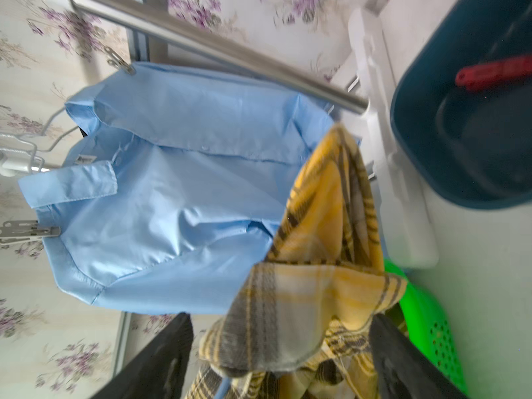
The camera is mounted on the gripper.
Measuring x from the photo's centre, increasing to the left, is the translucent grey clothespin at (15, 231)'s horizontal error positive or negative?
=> Positive
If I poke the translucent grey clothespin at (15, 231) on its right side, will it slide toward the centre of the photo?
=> No
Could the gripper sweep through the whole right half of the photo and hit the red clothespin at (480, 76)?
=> Yes
